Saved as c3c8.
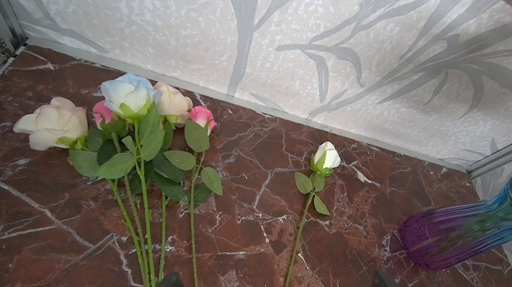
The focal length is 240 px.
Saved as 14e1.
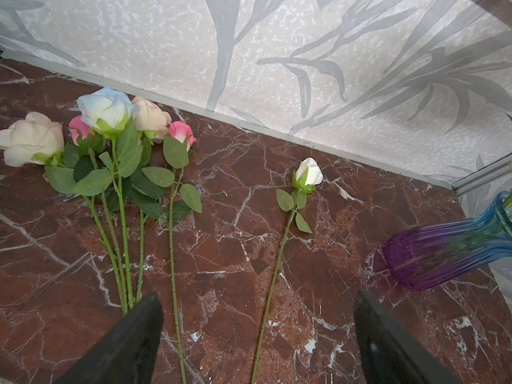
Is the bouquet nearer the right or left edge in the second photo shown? left
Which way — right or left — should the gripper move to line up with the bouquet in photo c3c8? left
